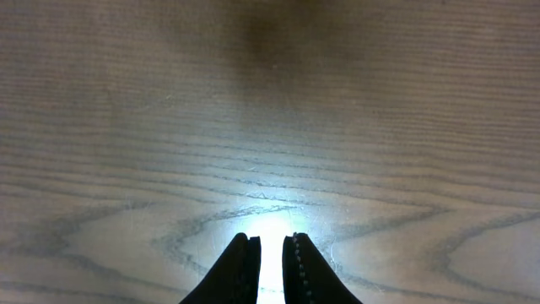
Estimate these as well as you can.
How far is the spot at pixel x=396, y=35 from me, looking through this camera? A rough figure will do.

roughly 179 millimetres

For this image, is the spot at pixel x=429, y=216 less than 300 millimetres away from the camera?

yes

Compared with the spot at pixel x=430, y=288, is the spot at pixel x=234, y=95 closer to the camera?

yes

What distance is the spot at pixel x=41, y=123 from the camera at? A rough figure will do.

roughly 183 millimetres

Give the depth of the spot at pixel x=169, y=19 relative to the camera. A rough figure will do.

roughly 172 millimetres

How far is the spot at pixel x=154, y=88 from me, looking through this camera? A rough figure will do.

roughly 181 millimetres

